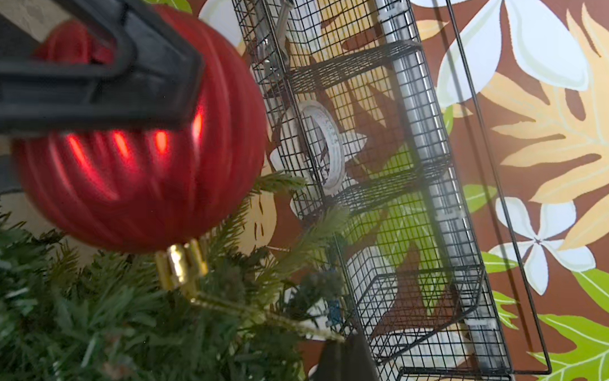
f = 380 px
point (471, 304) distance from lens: 40.7 cm
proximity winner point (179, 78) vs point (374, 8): point (179, 78)
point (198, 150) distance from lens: 8.3 cm
